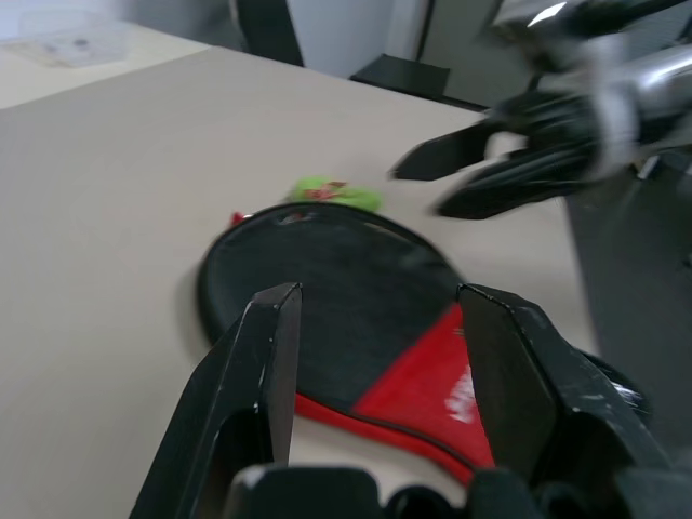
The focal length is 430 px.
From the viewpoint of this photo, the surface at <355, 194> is 39.3 cm away.
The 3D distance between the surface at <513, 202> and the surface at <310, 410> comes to 14.7 cm.
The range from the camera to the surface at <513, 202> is 21.6 cm.
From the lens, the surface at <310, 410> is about 21.4 cm away.
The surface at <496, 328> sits 8.2 cm from the camera.
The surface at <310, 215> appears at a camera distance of 34.6 cm.
